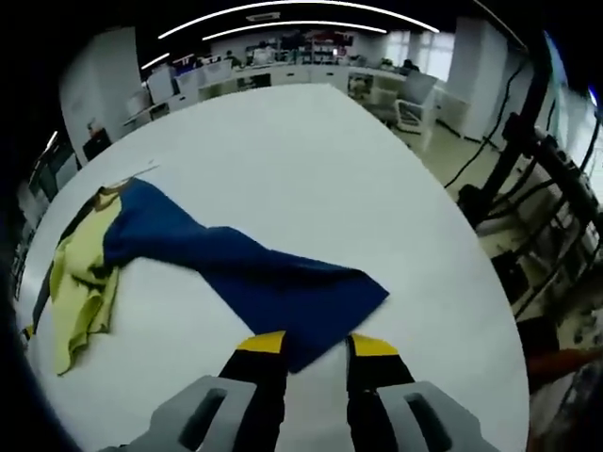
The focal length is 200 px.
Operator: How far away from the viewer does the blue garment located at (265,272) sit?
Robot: The blue garment located at (265,272) sits 142 mm from the camera.
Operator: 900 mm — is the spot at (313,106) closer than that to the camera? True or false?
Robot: True
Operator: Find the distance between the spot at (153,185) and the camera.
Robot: The picture puts the spot at (153,185) at a depth of 224 mm.
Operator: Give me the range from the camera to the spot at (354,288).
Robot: Seen from the camera, the spot at (354,288) lies at a depth of 135 mm.
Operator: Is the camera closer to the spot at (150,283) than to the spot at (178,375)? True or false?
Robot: False
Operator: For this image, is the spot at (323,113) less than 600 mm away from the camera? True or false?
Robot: True
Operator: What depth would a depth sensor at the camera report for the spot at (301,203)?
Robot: The spot at (301,203) lies at roughly 188 mm from the camera.
